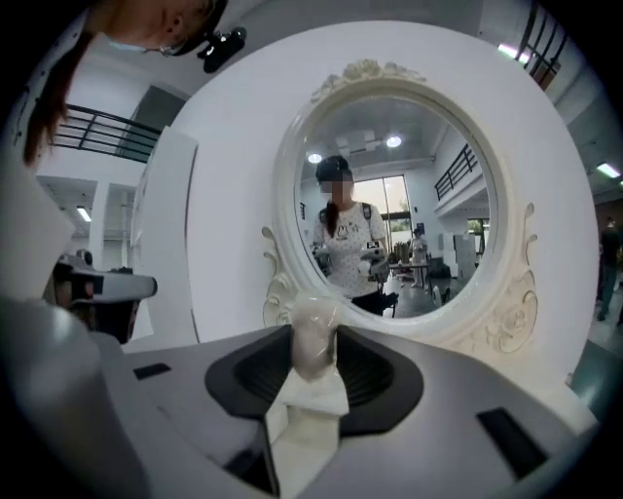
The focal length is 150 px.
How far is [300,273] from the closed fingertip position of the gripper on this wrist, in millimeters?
200

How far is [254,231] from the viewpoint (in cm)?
43.7

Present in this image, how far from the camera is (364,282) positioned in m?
0.305

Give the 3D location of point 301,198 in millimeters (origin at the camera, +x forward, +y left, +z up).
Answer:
(339, 31, 131)

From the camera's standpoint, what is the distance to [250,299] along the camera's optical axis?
45.8 centimetres

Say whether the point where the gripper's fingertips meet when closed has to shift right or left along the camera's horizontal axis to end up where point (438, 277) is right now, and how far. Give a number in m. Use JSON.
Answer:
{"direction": "right", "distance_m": 0.267}

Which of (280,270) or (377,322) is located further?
(280,270)

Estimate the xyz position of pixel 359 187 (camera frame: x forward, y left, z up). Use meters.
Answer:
(0.316, -0.105, 0.152)

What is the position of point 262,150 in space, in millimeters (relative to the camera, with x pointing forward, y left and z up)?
(418, 173, 342)

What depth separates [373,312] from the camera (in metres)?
0.286

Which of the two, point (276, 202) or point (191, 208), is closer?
point (276, 202)

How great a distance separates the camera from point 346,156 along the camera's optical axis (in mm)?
320

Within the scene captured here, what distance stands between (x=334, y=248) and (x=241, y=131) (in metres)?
0.617

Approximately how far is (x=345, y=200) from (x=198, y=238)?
0.714 meters

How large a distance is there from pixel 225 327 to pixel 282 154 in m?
0.680

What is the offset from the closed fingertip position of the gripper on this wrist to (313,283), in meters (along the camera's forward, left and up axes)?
(0.191, -0.006, -0.008)

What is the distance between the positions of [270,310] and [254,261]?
166 mm

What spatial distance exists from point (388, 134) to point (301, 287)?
0.418m

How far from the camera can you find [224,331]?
543 millimetres

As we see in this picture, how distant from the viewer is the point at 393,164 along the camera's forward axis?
285 millimetres

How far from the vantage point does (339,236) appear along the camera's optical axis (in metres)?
0.330

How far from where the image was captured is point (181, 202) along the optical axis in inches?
25.90

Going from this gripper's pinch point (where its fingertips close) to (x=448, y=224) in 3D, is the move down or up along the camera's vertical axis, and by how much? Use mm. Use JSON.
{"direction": "up", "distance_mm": 114}

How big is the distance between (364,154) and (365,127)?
0.270ft

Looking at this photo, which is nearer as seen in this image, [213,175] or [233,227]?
[233,227]

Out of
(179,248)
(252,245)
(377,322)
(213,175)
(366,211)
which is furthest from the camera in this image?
(179,248)

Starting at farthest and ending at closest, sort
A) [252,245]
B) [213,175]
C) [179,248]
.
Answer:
[179,248], [213,175], [252,245]
